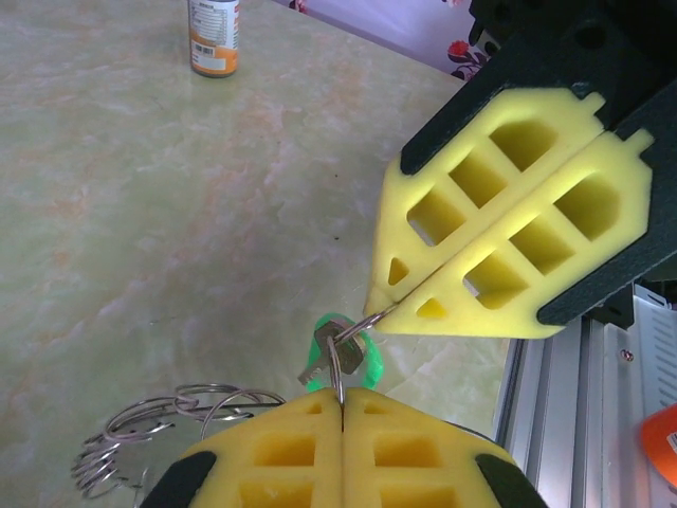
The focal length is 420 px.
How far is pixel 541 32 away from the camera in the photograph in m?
0.080

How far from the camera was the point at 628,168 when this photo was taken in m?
0.078

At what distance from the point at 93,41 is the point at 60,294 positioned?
364mm

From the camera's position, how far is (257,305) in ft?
0.967

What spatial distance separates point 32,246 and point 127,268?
67mm

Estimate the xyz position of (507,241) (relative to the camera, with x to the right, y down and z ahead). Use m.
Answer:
(0.035, -0.002, 0.086)

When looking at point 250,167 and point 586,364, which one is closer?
point 586,364

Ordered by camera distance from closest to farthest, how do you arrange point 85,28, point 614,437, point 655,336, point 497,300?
point 497,300 → point 614,437 → point 655,336 → point 85,28

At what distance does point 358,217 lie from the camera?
37.7 cm

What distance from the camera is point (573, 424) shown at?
0.939ft

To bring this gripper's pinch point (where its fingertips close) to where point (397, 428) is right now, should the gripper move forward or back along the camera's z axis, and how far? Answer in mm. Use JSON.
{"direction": "back", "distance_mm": 23}

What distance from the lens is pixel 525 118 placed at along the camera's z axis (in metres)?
0.084

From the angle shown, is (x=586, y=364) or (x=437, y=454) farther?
(x=586, y=364)

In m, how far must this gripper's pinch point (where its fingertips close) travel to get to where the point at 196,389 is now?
0.182

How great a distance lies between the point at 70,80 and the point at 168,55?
12.0 cm

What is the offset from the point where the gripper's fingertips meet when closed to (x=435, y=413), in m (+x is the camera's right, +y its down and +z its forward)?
(0.062, 0.074, 0.174)

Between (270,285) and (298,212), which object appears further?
(298,212)

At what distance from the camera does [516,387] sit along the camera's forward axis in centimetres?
30.0

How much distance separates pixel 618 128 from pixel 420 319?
0.053m

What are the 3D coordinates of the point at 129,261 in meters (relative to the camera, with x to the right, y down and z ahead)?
(-0.150, 0.006, 0.296)

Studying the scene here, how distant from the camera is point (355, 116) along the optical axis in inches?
19.44

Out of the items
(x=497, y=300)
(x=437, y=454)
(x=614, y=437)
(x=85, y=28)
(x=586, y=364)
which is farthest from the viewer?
(x=85, y=28)

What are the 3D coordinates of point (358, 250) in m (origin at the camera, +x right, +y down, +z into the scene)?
(0.016, -0.003, 0.350)

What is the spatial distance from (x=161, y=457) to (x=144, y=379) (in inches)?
1.85

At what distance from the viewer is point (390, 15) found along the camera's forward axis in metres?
0.671

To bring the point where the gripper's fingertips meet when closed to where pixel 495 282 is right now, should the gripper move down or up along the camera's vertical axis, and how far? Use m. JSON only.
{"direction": "up", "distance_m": 0.023}

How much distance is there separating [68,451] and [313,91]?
0.440 metres
